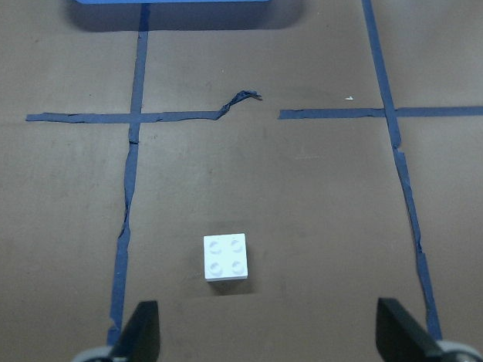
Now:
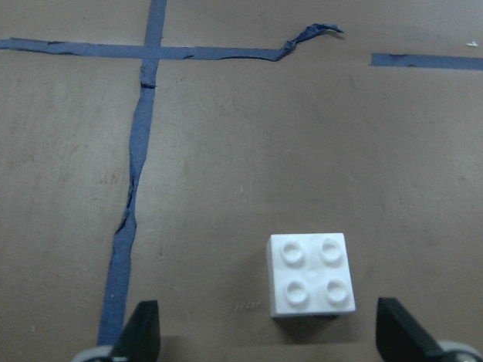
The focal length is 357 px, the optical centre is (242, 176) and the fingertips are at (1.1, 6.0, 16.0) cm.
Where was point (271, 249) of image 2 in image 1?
[204, 244]
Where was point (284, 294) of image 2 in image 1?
[209, 269]
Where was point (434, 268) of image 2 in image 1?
[303, 250]
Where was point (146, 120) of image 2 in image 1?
[133, 166]
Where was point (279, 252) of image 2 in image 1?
[208, 246]
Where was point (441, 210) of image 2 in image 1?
[313, 215]
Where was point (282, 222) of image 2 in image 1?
[215, 227]
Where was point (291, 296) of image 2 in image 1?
[212, 269]
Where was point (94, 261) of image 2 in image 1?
[107, 254]
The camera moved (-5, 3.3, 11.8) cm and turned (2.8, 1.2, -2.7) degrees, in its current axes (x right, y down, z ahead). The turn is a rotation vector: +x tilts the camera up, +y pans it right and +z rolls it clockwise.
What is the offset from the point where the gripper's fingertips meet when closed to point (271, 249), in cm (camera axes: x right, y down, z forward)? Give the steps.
Match in image 1: (204, 244)
Lens distortion: small
Without the rotation = (204, 244) rotated by (-2.8, -1.2, 2.7) degrees = (192, 260)
Parallax in x = 192 - 271 = -79 px
Pixels from centre = 192 - 242 = -50 px
Depth = (focal length · move right - pixels from centre · move ahead) / parallax = (357 · (-5) - (-50) · 11.8) / (-79) = (-1785 - (-590)) / (-79) = -1195 / (-79) = 15.1 cm
Right of the camera = (x - centre x) · depth / focal length = (271 - 242) · 15.1 / 357 = 1.2 cm
Down from the camera = (y - centre y) · depth / focal length = (249 - 176) · 15.1 / 357 = 3.1 cm
From the fingertips = (right, down, depth) - fingertips = (1.2, 3.1, 15.1) - (1.1, 6.0, 16.0) = (0.1, -2.9, -0.9) cm
Would closing now pinch that exact spot? no
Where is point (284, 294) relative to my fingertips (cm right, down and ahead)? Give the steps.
Match in image 1: (209, 269)
Lens distortion: small
Without the rotation = (209, 269) rotated by (-2.8, -1.2, 2.7) degrees = (196, 286)
Parallax in x = 196 - 284 = -88 px
Pixels from centre = 196 - 242 = -46 px
Depth = (focal length · move right - pixels from centre · move ahead) / parallax = (357 · (-5) - (-46) · 11.8) / (-88) = (-1785 - (-542.8)) / (-88) = -1242.2 / (-88) = 14.1 cm
Right of the camera = (x - centre x) · depth / focal length = (284 - 242) · 14.1 / 357 = 1.7 cm
Down from the camera = (y - centre y) · depth / focal length = (294 - 176) · 14.1 / 357 = 4.7 cm
From the fingertips = (right, down, depth) - fingertips = (1.7, 4.7, 14.1) - (1.1, 6.0, 16.0) = (0.6, -1.3, -1.9) cm
Would closing now pinch that exact spot? maybe
